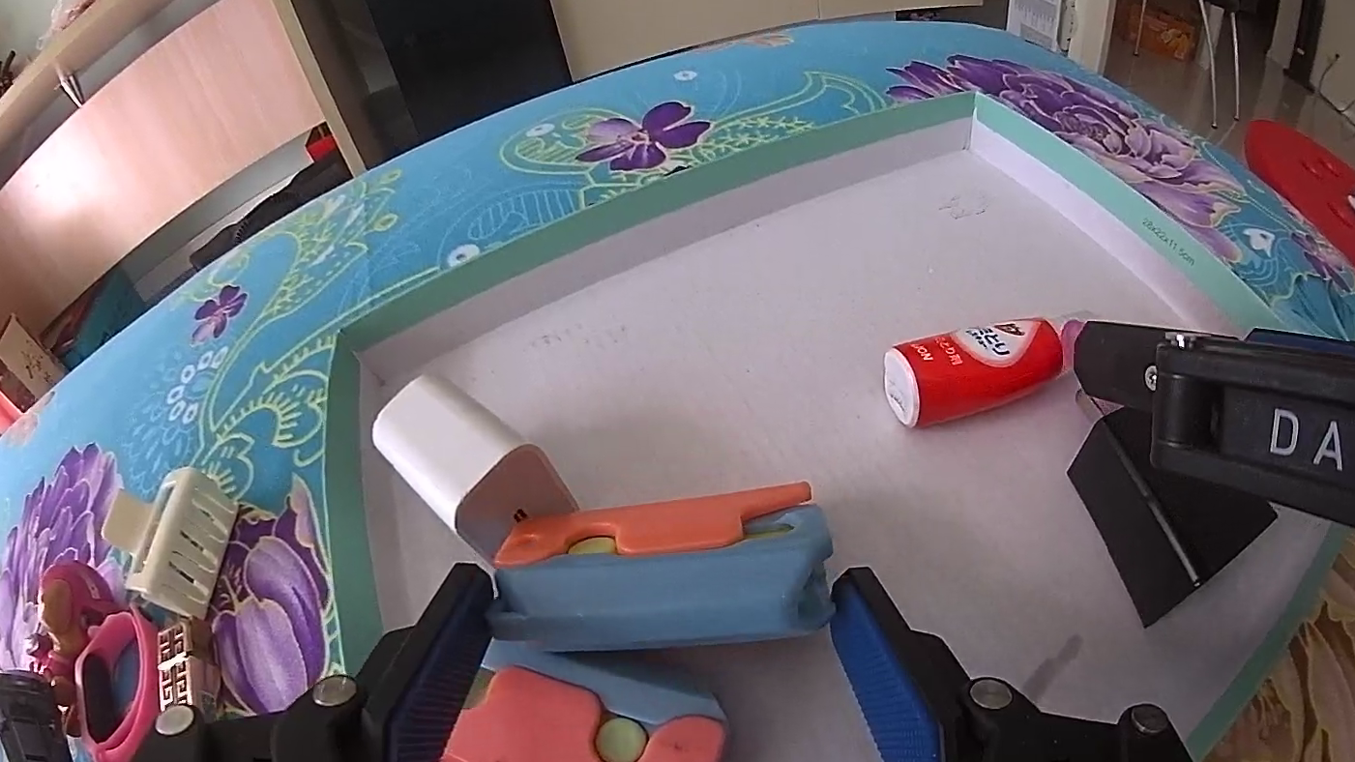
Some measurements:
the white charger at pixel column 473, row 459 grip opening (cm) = 2.5
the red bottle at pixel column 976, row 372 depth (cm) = 14.0
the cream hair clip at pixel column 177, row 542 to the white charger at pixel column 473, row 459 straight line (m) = 0.135
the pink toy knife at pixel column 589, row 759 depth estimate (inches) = 4.1
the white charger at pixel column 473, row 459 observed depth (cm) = 12.6
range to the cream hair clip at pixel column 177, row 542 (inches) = 6.1
